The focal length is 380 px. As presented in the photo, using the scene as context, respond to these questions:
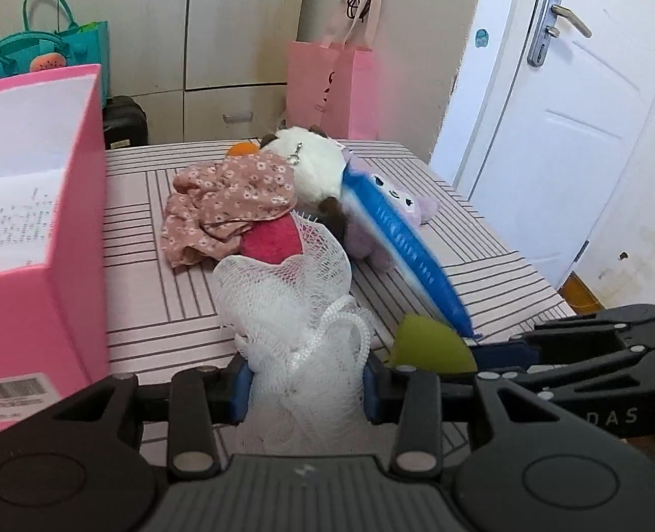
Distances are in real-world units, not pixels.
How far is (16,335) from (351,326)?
0.409 feet

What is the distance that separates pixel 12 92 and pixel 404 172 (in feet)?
1.455

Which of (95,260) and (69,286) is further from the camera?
(95,260)

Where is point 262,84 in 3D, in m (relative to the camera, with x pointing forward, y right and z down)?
(1.081, -0.196, -0.567)

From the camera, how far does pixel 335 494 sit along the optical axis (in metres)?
0.051

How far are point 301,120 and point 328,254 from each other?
87.5 cm

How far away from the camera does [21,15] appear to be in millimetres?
530

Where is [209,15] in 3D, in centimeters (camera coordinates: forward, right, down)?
(83.8, -31.0, -68.9)

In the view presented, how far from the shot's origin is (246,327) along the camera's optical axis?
136 millimetres

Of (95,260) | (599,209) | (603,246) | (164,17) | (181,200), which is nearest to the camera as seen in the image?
(95,260)

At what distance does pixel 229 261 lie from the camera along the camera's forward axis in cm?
15.1

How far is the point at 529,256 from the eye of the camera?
1111 mm

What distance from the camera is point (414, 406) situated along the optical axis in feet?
0.280

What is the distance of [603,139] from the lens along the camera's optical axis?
861mm

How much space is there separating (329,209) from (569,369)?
0.685 feet

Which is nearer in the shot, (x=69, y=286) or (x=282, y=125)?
(x=69, y=286)

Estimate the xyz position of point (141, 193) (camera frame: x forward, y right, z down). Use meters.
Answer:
(0.311, -0.168, -0.066)

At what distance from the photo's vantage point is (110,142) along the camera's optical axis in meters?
0.732

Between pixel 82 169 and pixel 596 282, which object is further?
pixel 596 282

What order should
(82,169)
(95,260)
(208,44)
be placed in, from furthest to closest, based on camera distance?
(208,44) → (95,260) → (82,169)

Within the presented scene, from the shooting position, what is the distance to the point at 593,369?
0.398 feet

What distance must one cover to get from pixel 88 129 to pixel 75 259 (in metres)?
0.110

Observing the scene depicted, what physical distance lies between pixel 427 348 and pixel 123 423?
144 mm
